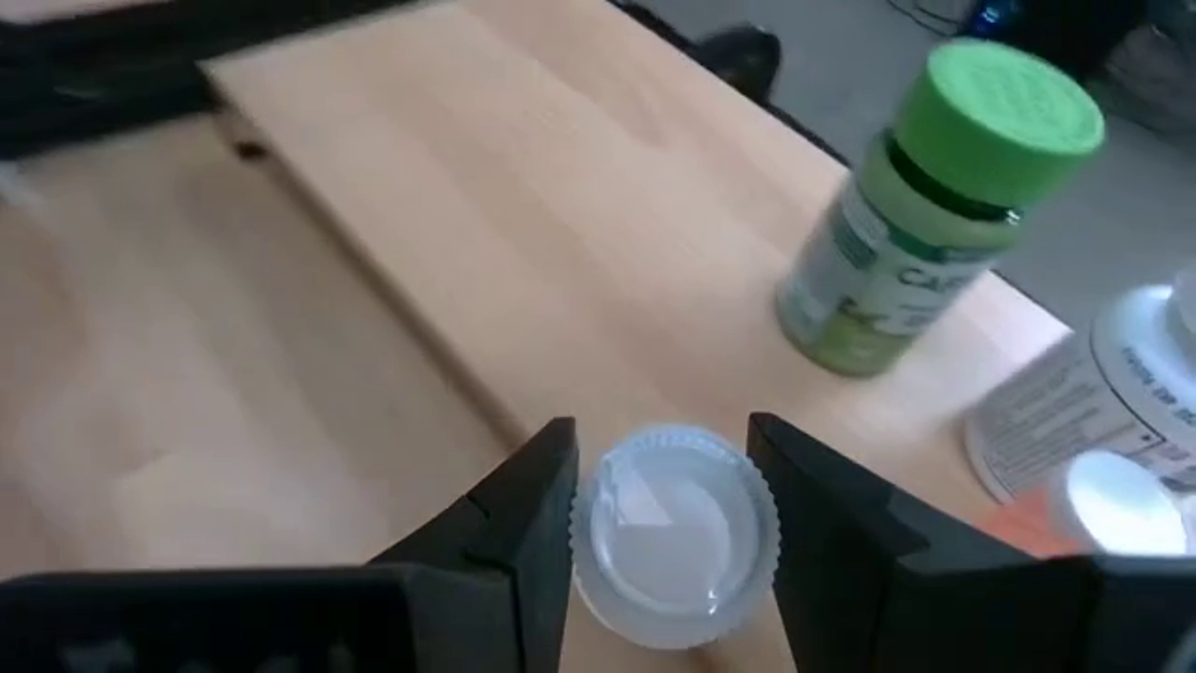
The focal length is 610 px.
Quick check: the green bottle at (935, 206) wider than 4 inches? No
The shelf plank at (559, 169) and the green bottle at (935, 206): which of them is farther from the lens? shelf plank
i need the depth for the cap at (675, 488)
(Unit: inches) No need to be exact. 3
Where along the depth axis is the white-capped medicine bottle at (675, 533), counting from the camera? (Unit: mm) 85
